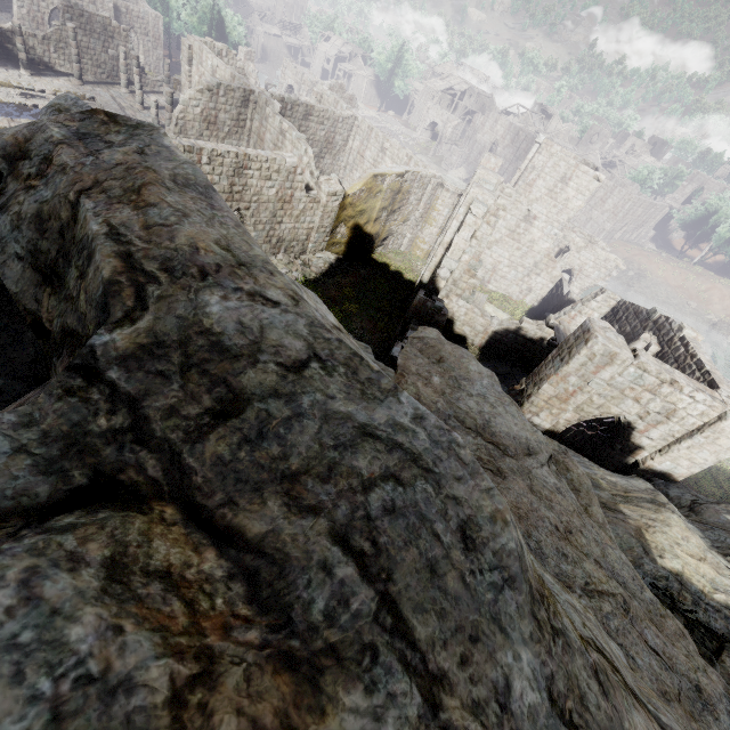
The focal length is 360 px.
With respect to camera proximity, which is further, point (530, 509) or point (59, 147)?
point (530, 509)

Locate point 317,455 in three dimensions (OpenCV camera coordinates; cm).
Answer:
(-16, 31, 127)

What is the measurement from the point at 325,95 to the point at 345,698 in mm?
40551

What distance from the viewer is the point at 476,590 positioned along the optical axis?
1.17 m

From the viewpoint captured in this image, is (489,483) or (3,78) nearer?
(489,483)

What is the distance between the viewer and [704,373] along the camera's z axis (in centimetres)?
1261

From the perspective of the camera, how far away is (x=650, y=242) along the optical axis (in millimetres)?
64188

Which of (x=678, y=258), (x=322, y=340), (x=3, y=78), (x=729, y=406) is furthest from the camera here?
(x=678, y=258)

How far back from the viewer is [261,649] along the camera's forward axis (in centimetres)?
83

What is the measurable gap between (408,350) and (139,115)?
39.1 metres

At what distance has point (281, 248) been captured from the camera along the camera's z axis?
891 inches

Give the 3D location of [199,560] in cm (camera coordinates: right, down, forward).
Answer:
(-42, 49, 92)

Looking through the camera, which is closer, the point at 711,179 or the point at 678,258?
the point at 678,258

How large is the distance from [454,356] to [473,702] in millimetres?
4834

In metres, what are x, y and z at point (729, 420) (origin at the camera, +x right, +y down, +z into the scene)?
(10.72, 1.63, 10.73)

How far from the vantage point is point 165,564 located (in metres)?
0.87

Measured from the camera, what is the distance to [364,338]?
2053cm

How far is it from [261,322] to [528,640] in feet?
4.84

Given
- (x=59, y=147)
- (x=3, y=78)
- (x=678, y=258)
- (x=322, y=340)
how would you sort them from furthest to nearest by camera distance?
(x=678, y=258)
(x=3, y=78)
(x=59, y=147)
(x=322, y=340)

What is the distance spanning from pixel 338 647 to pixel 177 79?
50.8 metres

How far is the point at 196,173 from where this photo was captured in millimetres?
2027

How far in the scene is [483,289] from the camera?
30.1m

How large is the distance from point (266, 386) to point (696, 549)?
9.20 m
